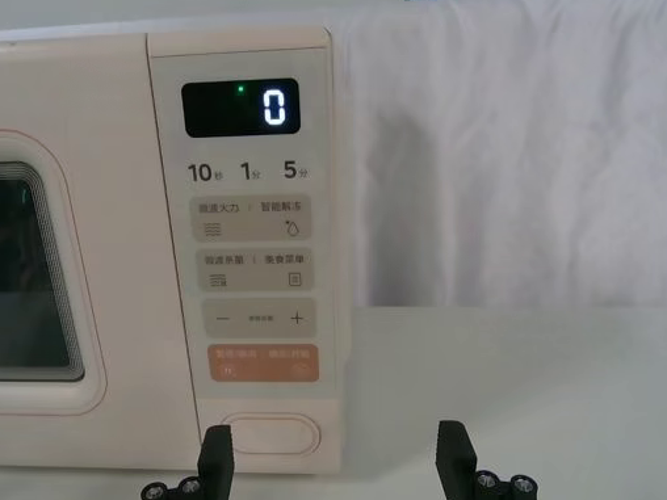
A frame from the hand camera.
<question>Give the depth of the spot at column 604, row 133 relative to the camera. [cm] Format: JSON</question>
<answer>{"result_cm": 56.1}</answer>
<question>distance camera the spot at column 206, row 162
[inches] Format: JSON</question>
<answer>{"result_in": 9.4}</answer>
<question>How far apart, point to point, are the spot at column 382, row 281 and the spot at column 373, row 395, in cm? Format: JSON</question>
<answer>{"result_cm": 24.9}</answer>
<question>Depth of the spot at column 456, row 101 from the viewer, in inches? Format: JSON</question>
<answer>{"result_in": 22.0}</answer>
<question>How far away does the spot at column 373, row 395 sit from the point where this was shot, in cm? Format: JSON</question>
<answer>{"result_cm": 39.0}</answer>
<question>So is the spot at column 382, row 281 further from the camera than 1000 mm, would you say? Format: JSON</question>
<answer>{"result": false}</answer>
